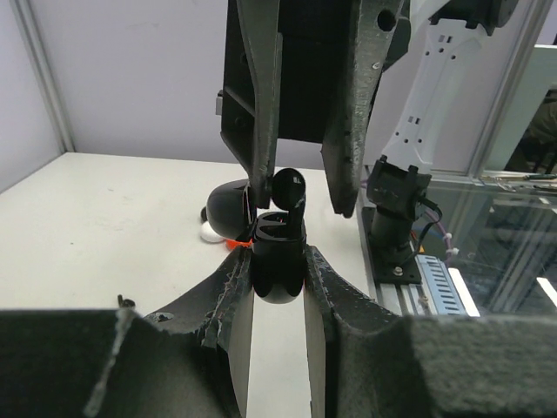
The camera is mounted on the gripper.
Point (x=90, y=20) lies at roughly 72.9 cm from the camera.
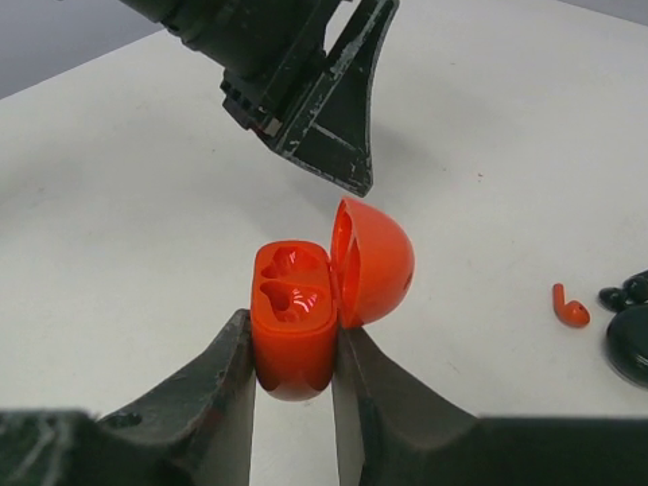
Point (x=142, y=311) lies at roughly 36.1 cm from the camera.
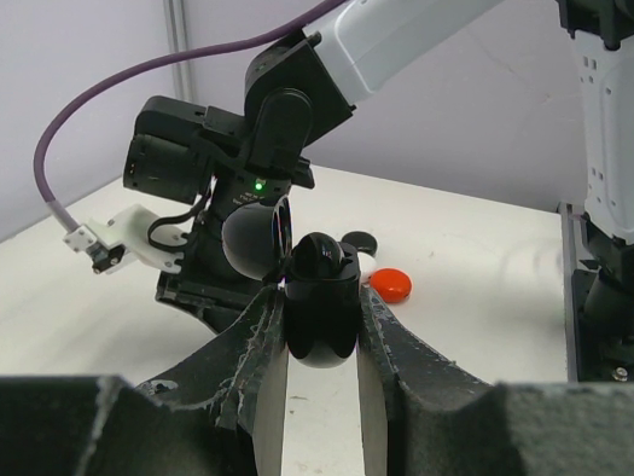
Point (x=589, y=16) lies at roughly 34.1 cm from the camera.
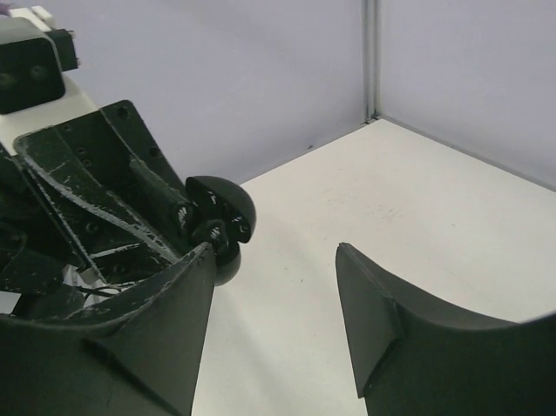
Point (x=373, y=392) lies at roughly 9.7 cm from the camera.
